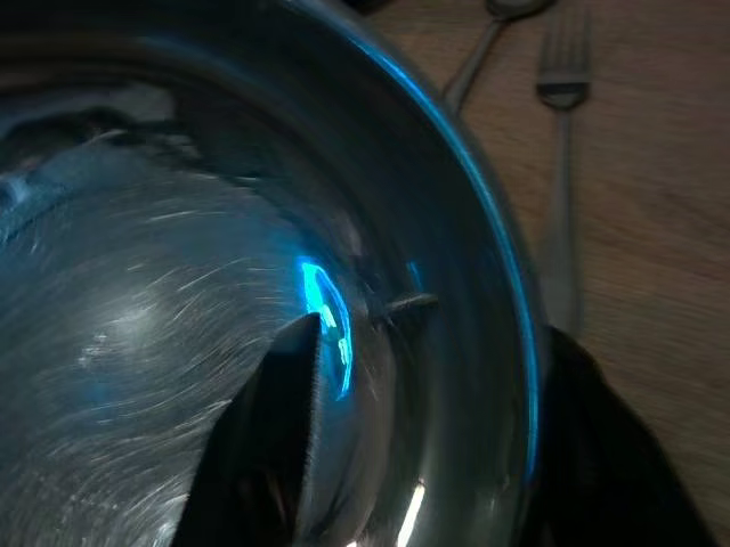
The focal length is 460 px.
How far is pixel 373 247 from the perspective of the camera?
112 millimetres

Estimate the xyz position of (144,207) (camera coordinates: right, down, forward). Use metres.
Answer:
(-0.058, -0.015, 0.121)

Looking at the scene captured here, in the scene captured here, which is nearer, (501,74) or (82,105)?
(82,105)

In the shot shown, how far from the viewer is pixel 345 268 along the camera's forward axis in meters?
0.117

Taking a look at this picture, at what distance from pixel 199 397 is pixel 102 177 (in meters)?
0.062

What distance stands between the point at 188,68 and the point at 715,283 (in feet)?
0.464

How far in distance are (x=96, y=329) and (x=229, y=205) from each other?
4.7 centimetres

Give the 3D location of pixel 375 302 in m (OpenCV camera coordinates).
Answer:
(0.003, 0.009, 0.114)

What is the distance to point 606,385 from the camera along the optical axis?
0.077 m

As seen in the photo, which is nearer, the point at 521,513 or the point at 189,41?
the point at 521,513

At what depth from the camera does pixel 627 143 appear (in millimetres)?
151

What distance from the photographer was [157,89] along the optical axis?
113 millimetres

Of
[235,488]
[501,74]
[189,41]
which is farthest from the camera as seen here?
[501,74]

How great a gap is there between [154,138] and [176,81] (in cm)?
1.6

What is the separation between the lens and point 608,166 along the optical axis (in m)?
0.146

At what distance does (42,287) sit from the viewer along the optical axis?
0.384 feet

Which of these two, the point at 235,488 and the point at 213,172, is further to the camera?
the point at 213,172

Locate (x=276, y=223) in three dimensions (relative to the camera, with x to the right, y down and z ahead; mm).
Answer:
(-23, -11, 121)

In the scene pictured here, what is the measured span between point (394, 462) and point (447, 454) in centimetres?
1.4

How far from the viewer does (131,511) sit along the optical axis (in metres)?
0.102

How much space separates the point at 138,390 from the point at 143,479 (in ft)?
0.069

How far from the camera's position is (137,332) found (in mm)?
119

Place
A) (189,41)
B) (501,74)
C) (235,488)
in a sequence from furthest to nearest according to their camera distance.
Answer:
(501,74) → (189,41) → (235,488)
